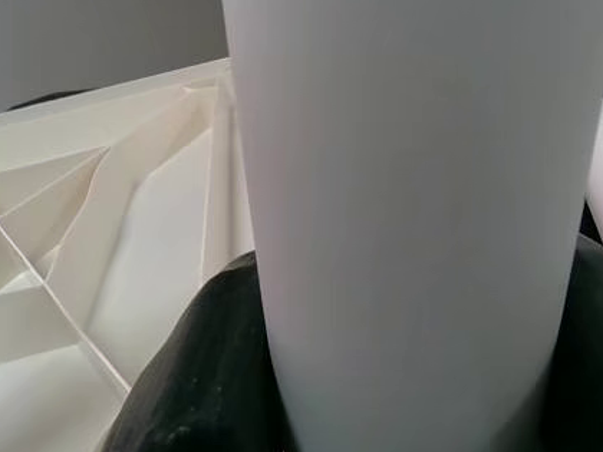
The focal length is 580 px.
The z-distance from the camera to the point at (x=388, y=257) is 5.3 cm.
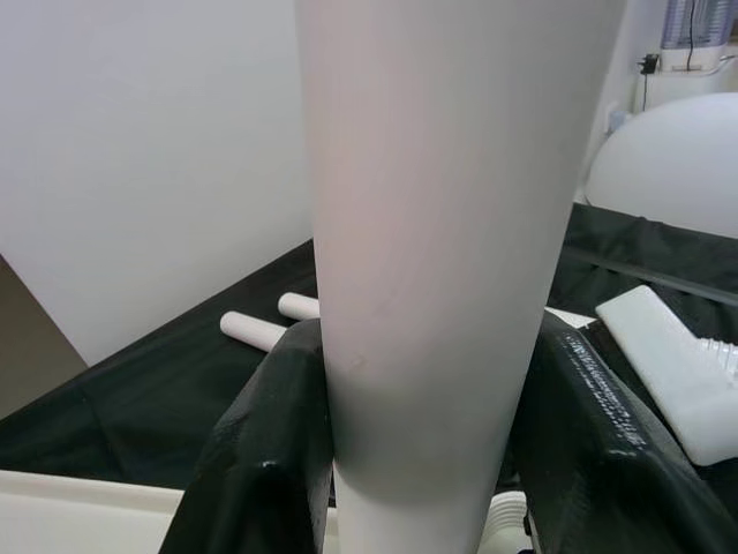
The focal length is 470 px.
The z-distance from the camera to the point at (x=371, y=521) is 8.4 cm.
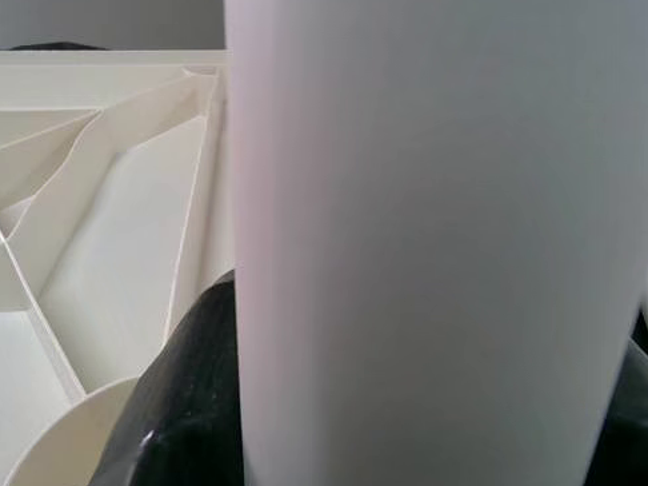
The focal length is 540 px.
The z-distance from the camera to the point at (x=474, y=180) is 5.1 cm.
